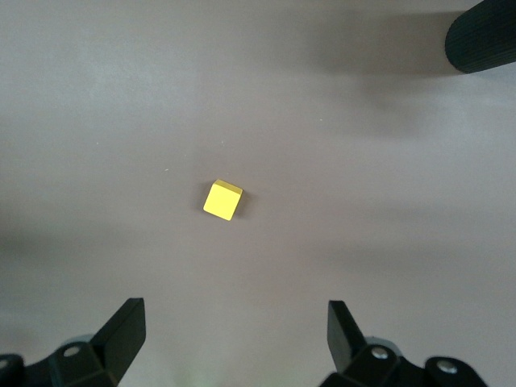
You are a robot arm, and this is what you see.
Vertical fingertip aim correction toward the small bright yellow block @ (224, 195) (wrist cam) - Up
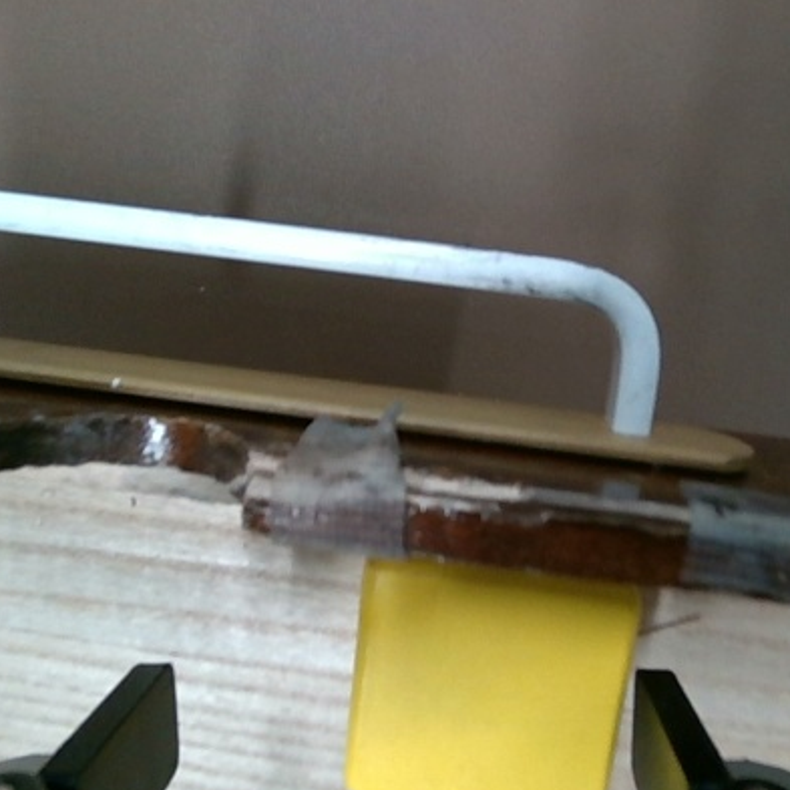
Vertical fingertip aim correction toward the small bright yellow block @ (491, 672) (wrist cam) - Up
